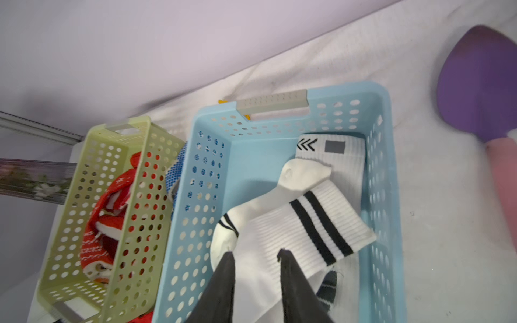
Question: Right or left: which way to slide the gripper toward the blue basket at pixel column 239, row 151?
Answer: left

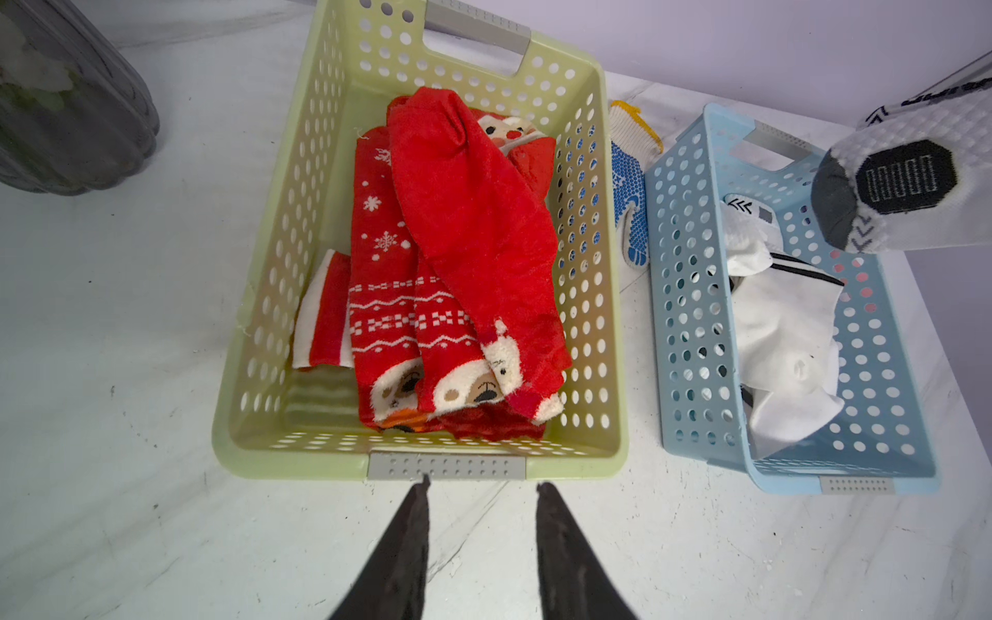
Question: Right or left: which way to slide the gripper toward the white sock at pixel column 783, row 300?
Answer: right

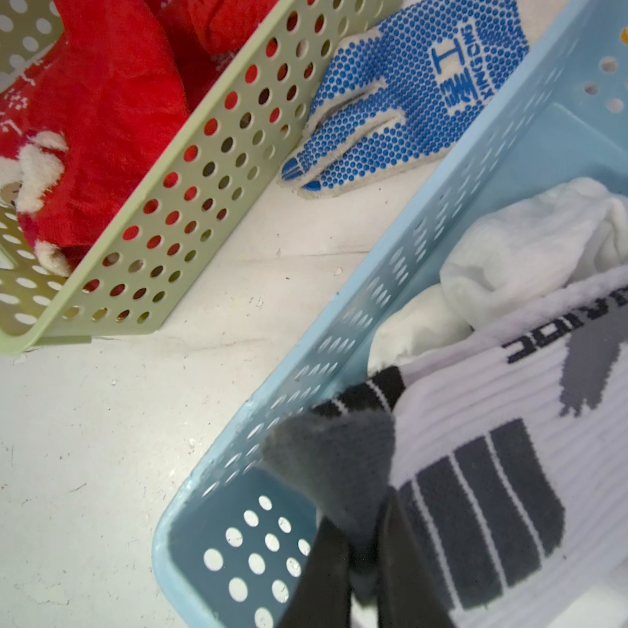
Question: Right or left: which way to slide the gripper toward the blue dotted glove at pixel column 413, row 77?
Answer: right

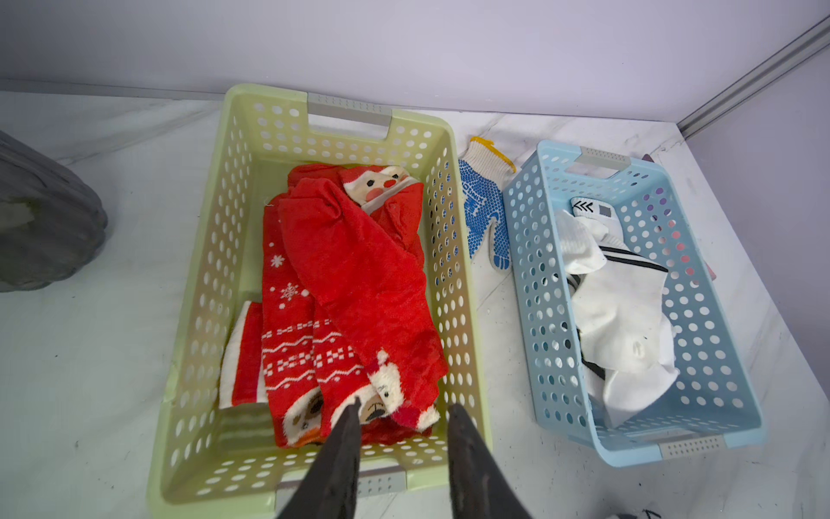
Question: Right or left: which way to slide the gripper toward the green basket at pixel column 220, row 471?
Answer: left

